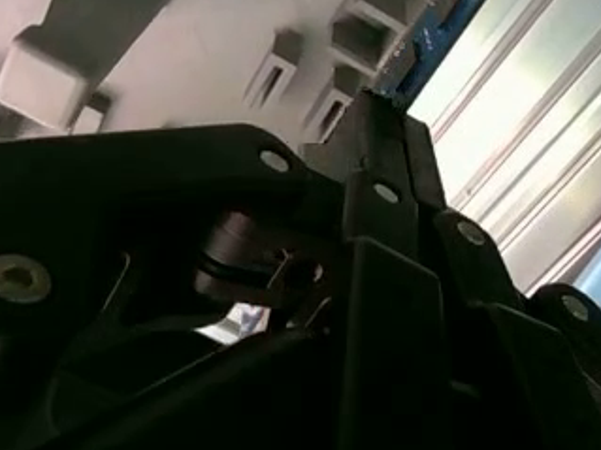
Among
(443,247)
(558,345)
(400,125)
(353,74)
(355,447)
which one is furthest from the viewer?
(353,74)

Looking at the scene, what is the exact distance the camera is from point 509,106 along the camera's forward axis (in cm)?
40.5

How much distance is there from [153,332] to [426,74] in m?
0.091

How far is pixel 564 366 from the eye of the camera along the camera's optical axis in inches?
3.71

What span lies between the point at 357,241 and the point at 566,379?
32 millimetres

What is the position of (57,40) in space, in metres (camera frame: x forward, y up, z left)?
(0.267, 0.066, 0.086)

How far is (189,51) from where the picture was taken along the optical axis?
39.7cm

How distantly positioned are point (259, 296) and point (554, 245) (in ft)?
1.238

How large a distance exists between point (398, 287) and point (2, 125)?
1.194ft

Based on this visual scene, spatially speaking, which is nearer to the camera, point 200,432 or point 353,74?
point 200,432

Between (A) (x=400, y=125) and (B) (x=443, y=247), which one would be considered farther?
(A) (x=400, y=125)

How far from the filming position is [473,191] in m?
0.437

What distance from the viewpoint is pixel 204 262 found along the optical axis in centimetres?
11.0

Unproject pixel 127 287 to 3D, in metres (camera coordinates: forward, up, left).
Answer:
(0.103, -0.008, 0.024)

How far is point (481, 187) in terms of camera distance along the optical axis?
43.5cm

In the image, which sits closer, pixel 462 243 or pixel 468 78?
pixel 462 243

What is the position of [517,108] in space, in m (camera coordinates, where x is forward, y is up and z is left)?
(0.406, 0.064, -0.120)

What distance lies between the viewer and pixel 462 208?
444 millimetres

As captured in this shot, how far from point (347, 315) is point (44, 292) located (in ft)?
0.109

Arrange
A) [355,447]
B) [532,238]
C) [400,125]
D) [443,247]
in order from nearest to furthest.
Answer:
[355,447] < [443,247] < [400,125] < [532,238]

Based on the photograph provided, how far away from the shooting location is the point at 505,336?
9.6 centimetres

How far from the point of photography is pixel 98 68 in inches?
10.76

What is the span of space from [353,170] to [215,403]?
0.063m
